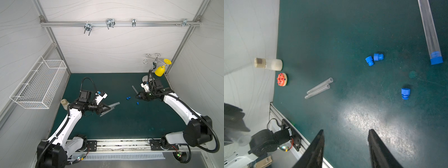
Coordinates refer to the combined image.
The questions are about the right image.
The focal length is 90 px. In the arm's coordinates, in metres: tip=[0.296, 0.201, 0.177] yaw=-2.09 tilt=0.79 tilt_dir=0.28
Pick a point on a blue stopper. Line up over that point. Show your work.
Blue stopper: pixel (436, 59)
Where the gripper would land: (385, 108)
Error right in the image ≈ 0.092 m
Error up in the image ≈ 0.095 m
Image right, in the arm's axes = (cos(yaw), sin(yaw)) = (cos(-2.09), sin(-2.09)) = (-0.496, -0.868)
Image up, in the arm's axes = (-sin(yaw), cos(yaw)) = (0.868, -0.496)
Move = error right · image right + error up · image up = 0.092 · (-0.496, -0.868) + 0.095 · (0.868, -0.496) = (0.037, -0.127) m
Goal = tip + move = (0.296, 0.201) + (0.037, -0.127) = (0.333, 0.074) m
Distance to move = √(0.037² + (-0.127)²) = 0.132 m
Already lined up (within 0.02 m)? 0.132 ≥ 0.02, so no
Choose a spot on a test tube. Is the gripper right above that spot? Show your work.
Test tube: pixel (429, 28)
Where the gripper would land: (385, 108)
Error right in the image ≈ 0.083 m
Error up in the image ≈ 0.152 m
Image right, in the arm's axes = (cos(yaw), sin(yaw)) = (cos(-2.09), sin(-2.09)) = (-0.496, -0.868)
Image up, in the arm's axes = (-sin(yaw), cos(yaw)) = (0.868, -0.496)
Move = error right · image right + error up · image up = 0.083 · (-0.496, -0.868) + 0.152 · (0.868, -0.496) = (0.091, -0.147) m
Goal = tip + move = (0.296, 0.201) + (0.091, -0.147) = (0.387, 0.054) m
Distance to move = √(0.091² + (-0.147)²) = 0.173 m
Lined up (within 0.02 m)? 0.173 ≥ 0.02, so no
